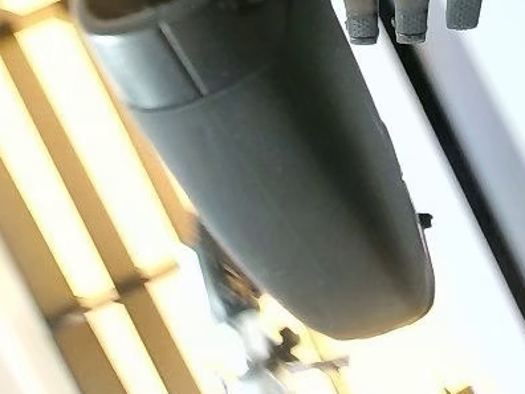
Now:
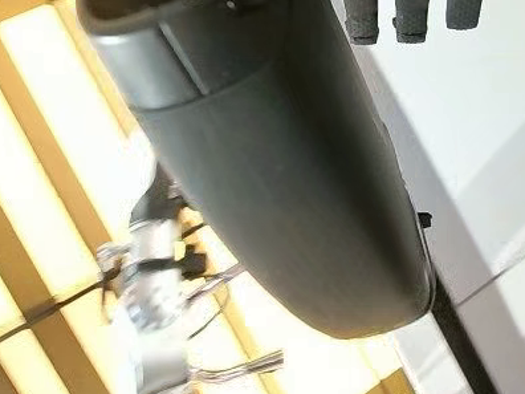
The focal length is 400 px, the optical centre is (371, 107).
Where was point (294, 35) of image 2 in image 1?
on the gripper
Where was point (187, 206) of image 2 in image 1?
hidden
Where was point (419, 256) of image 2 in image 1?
on the gripper
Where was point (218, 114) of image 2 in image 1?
on the gripper
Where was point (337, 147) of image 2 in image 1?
on the gripper
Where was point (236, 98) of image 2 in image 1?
on the gripper
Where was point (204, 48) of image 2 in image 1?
on the gripper
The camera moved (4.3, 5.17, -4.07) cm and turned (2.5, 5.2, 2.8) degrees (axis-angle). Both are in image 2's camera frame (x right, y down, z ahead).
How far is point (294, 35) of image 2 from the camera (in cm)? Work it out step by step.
In image 1: it moves with the camera, so can't triangulate
Depth by eye ≈ 5.6 cm
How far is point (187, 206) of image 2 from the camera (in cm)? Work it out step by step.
In image 1: hidden, so can't triangulate
Depth by eye ≈ 41.0 cm
